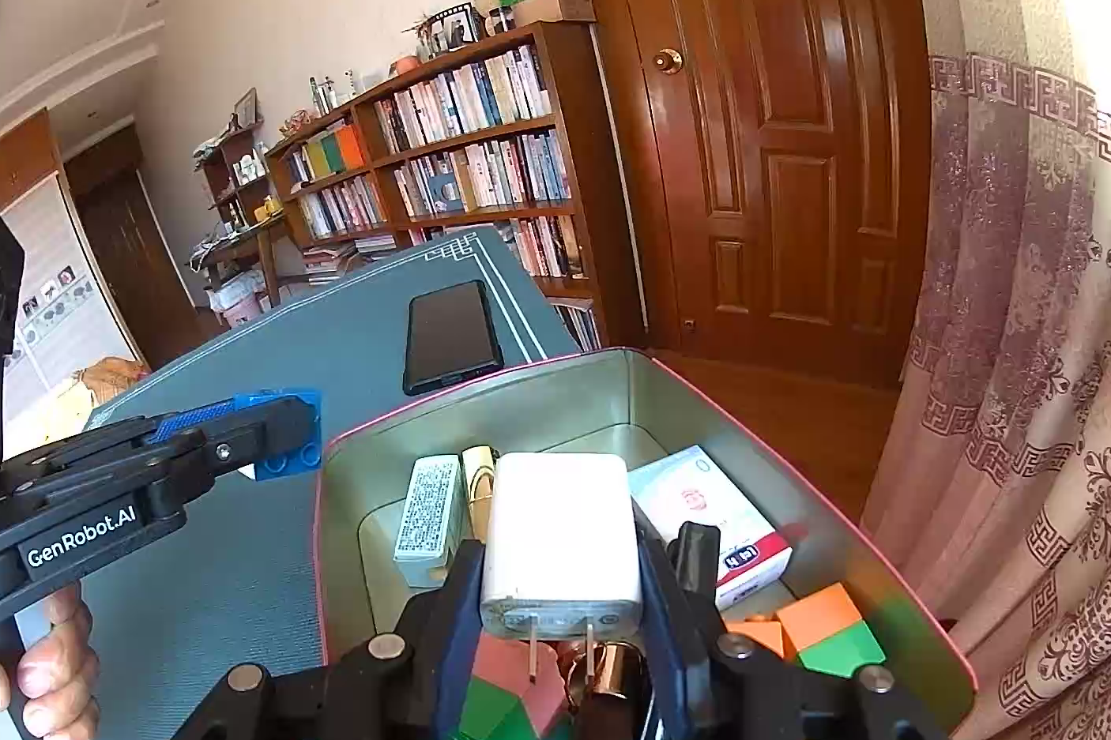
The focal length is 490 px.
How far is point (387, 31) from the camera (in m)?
1.225
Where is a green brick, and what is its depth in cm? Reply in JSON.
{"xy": [837, 655], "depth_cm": 13.7}
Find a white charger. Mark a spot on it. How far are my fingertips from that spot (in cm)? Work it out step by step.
Where the fingertips would meet: pixel (562, 565), depth ≈ 12.9 cm
White charger: pixel (561, 552), depth ≈ 10.9 cm
Forward = object depth − fingertip depth = 10.9 − 12.9 = -2.0 cm
Right of the fingertips ≈ 0.0 cm
Down from the fingertips ≈ -0.9 cm
Total distance = √(forward² + right² + down²) = √((-2.0)² + 0.0² + (-0.9)²) = 2.2 cm
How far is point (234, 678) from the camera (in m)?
0.060
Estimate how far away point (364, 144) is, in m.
1.391
